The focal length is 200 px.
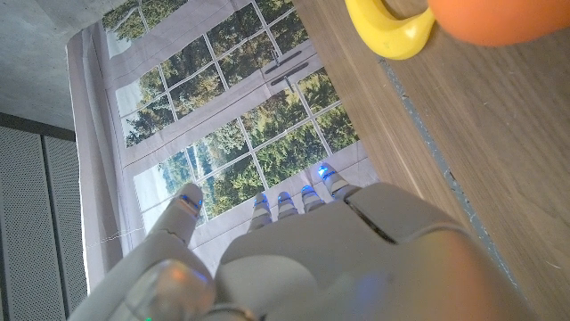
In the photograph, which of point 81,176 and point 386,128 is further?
point 81,176

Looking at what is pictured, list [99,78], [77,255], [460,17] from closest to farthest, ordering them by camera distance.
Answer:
1. [460,17]
2. [99,78]
3. [77,255]

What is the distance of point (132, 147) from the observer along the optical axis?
678mm

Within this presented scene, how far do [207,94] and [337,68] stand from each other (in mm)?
414

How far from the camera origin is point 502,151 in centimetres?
17.5

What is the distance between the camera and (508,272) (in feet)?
0.732

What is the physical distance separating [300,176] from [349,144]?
0.506ft

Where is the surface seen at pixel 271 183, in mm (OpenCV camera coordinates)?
(-26, 47, 563)

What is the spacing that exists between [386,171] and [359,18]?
30.6 cm

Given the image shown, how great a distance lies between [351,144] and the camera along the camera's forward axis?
1.779ft

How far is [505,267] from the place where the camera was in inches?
8.86

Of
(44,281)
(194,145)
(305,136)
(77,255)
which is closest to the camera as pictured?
(305,136)

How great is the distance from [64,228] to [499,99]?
166.6 centimetres

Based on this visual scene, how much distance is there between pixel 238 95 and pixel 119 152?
0.450 metres

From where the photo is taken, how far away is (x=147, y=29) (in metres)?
0.766

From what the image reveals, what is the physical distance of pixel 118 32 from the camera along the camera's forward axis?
80.6cm

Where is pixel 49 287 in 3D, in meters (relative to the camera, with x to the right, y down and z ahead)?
(-1.111, 0.540, 0.961)

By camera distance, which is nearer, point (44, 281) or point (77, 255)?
point (44, 281)

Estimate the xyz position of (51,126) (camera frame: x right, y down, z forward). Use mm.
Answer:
(-1421, -222, 1238)

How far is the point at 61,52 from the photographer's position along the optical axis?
0.926 m

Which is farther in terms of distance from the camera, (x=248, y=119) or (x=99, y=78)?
(x=99, y=78)

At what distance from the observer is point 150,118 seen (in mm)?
687

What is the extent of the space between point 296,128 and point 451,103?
396 millimetres
